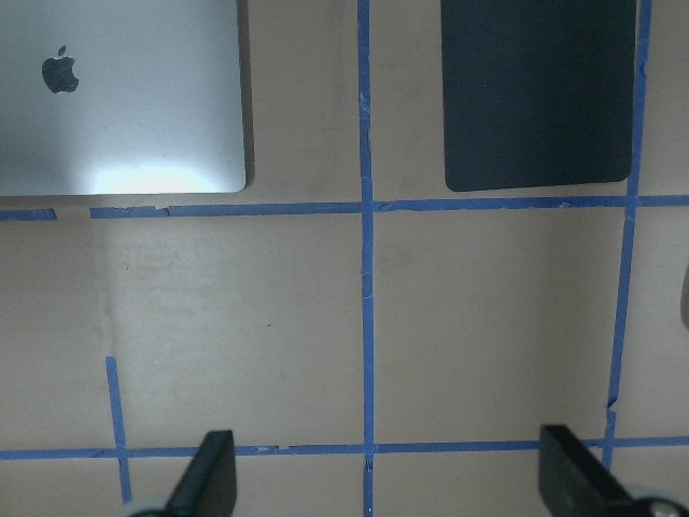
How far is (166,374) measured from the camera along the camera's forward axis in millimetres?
482

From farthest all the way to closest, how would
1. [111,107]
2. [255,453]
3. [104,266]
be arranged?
[255,453] > [104,266] > [111,107]

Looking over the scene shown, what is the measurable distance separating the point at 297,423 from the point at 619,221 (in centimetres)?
35.7

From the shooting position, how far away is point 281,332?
0.474 meters

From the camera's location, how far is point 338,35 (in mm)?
423

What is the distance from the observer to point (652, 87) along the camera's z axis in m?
0.431

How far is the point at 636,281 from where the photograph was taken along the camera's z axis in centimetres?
46.5

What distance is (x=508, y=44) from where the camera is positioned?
42.2 centimetres

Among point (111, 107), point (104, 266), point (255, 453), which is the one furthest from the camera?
point (255, 453)

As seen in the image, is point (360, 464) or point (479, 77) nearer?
point (479, 77)

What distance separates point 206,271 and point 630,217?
0.390 meters

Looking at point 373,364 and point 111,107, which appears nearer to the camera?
point 111,107

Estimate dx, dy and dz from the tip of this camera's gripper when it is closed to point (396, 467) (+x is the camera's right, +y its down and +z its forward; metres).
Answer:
(0.038, 0.152, 0.340)

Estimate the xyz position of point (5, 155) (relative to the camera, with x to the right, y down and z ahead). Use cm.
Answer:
(-29.8, -9.0, 43.5)

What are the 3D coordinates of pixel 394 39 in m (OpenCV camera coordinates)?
(0.040, -0.186, 0.424)

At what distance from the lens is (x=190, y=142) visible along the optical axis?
43.3 cm

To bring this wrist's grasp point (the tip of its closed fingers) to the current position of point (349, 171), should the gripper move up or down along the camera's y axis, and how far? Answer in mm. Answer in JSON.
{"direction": "up", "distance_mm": 135}

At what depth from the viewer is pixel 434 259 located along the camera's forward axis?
0.460m

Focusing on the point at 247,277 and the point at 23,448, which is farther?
the point at 23,448

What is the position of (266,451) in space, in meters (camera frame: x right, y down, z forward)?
(-0.080, 0.192, 0.497)

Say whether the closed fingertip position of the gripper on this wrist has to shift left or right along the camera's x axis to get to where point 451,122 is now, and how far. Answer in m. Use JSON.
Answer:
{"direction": "right", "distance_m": 0.079}

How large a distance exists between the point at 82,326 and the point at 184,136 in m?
0.207

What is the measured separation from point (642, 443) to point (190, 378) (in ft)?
1.477

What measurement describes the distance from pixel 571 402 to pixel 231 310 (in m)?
0.339

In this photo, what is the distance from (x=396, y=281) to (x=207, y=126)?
21.7 centimetres

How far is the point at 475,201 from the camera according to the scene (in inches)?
17.71

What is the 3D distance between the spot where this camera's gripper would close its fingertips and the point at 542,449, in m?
0.047
